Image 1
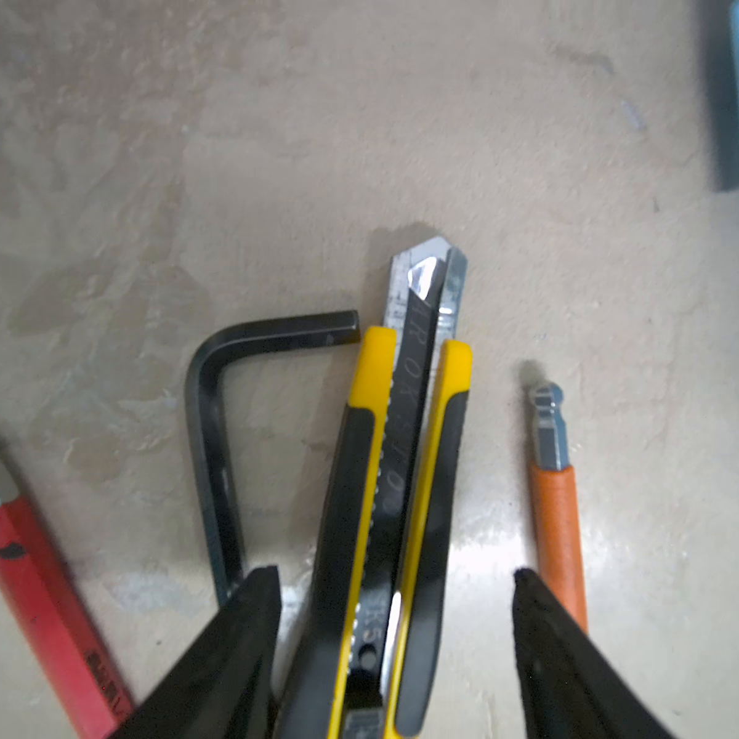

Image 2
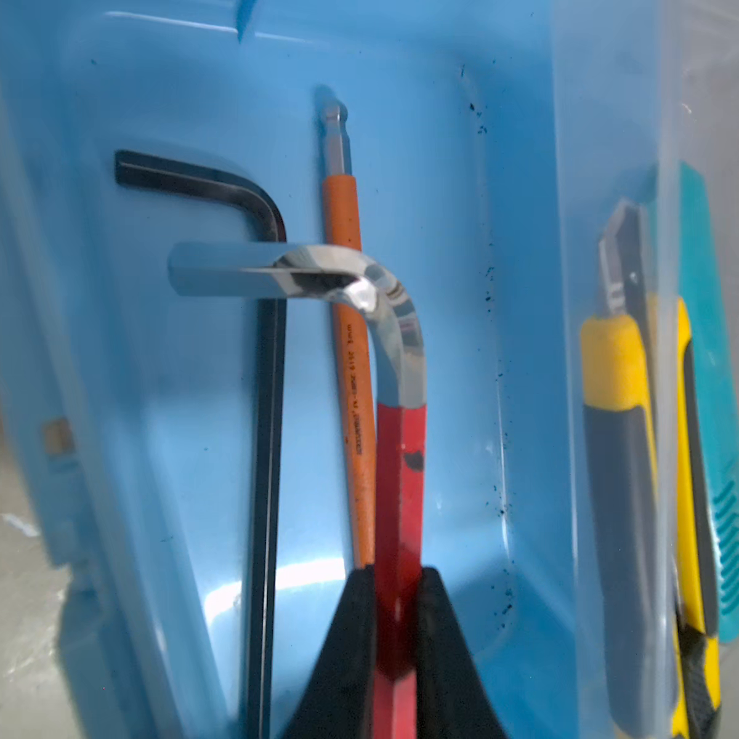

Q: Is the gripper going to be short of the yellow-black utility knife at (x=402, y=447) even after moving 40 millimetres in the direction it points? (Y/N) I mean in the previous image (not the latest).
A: N
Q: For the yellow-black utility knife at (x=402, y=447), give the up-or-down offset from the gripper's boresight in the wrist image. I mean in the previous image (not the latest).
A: 23 millimetres up
